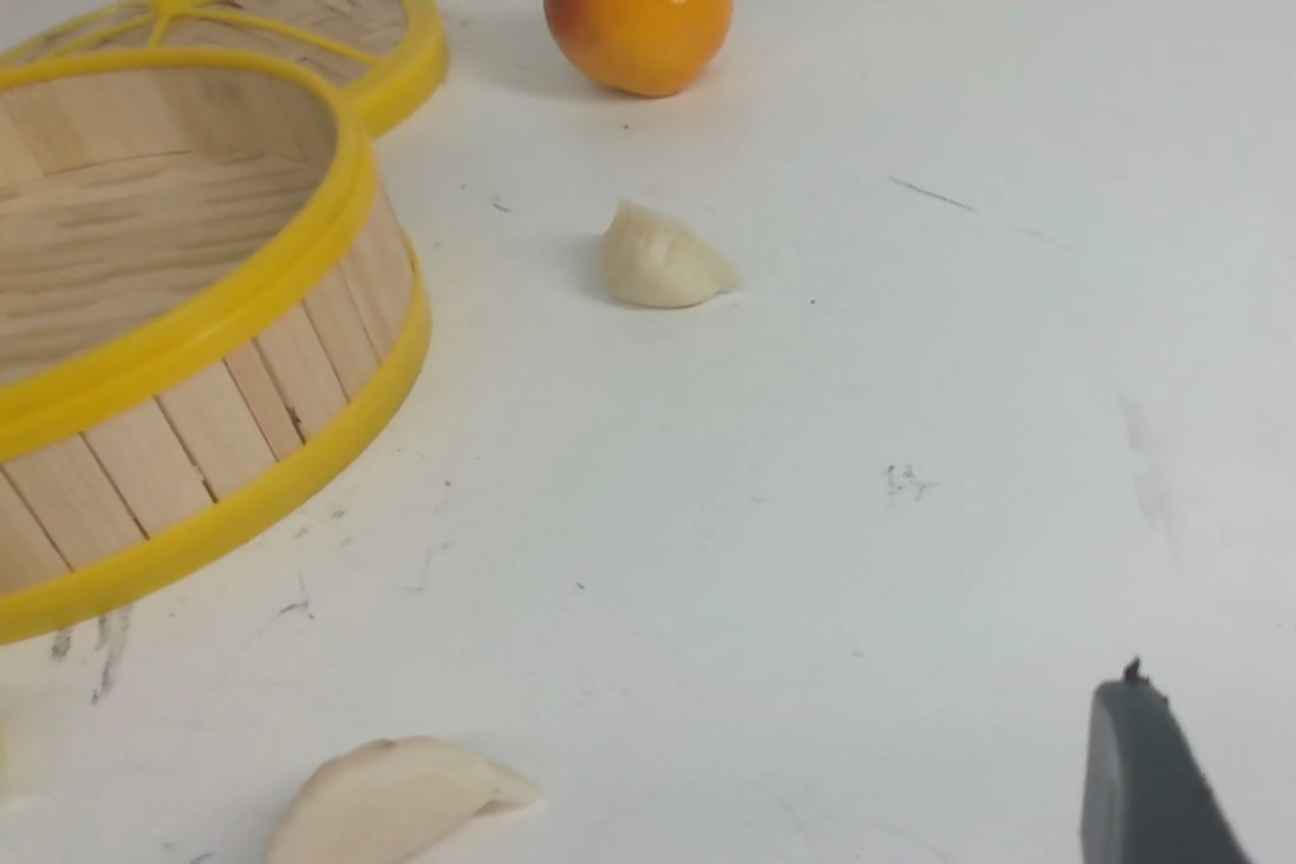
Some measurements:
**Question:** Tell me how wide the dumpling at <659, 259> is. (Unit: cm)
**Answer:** 2.9 centimetres or so.

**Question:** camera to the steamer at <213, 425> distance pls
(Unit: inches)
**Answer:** Roughly 11.9 inches from the viewpoint.

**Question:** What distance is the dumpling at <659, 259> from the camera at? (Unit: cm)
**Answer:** I'd estimate 37.7 centimetres.

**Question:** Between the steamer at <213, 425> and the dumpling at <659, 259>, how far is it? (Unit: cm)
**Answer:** Somewhere around 14.2 centimetres.

